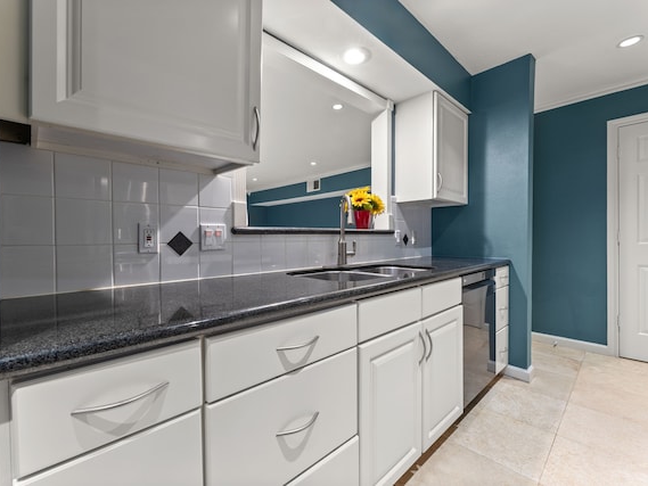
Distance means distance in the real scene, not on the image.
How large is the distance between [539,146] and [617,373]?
2119 mm

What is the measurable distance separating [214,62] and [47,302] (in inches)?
34.1

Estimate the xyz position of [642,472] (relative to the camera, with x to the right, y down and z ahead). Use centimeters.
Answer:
(141, 102, 142)

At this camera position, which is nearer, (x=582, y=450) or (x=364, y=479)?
(x=364, y=479)

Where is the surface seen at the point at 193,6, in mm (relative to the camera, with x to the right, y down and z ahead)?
(-387, -697, 892)

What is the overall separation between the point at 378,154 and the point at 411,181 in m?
0.34

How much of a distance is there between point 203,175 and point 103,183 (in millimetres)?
371

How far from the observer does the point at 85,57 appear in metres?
0.73

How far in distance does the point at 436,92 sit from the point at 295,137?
1.78 m

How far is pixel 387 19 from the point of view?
1.66 metres

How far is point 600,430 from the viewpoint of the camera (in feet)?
5.64

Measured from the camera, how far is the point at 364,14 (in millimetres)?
1509

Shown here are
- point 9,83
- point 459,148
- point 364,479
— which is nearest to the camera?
point 9,83

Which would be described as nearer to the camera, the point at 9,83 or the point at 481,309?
the point at 9,83

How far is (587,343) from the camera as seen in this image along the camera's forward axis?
9.62ft

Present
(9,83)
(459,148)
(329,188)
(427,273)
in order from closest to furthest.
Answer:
(9,83)
(427,273)
(459,148)
(329,188)

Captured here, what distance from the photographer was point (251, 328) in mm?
771

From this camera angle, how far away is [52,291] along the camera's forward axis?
0.95 metres

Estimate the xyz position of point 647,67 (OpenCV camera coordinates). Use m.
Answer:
(2.52, -1.37, 2.50)

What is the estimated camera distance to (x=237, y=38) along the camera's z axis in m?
1.01

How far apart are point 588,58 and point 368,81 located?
68.0 inches

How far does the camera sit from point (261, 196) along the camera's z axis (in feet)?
22.3

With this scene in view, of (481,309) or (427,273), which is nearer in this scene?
(427,273)
